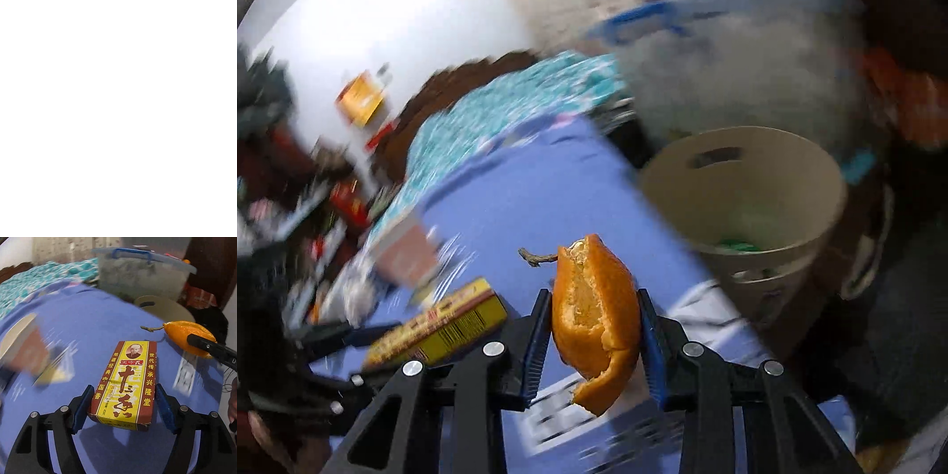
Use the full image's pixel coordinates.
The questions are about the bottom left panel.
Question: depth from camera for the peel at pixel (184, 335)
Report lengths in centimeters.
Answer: 16.3 cm.

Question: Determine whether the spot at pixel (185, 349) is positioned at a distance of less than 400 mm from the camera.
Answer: Yes.

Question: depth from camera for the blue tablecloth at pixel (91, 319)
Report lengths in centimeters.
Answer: 24.4 cm.

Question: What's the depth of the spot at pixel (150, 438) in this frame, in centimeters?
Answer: 11.1 cm.

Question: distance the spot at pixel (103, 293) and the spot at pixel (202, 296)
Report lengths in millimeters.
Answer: 1003 mm.

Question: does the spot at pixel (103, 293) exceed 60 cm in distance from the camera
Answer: No.

